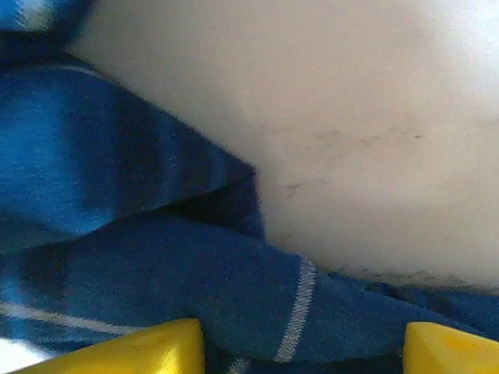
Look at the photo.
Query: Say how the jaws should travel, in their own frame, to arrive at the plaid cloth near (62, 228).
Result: That's 1.6 in left, 1.3 in up and 0.3 in back.
